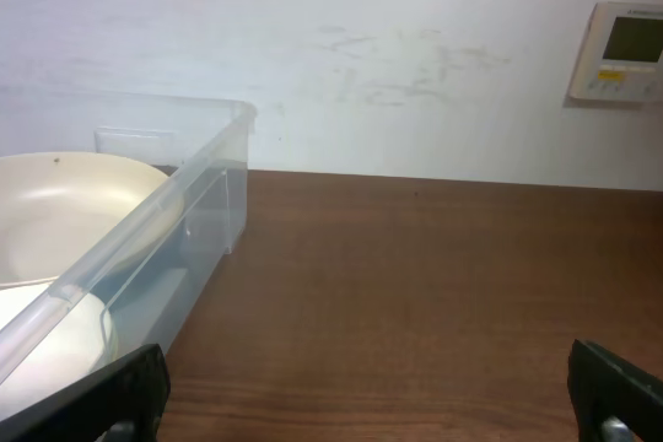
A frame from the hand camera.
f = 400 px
Q: Estimate the straight-line distance from the gripper tips to the container at (183, 134). [inches] Format: JSON
A: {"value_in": 16.1}
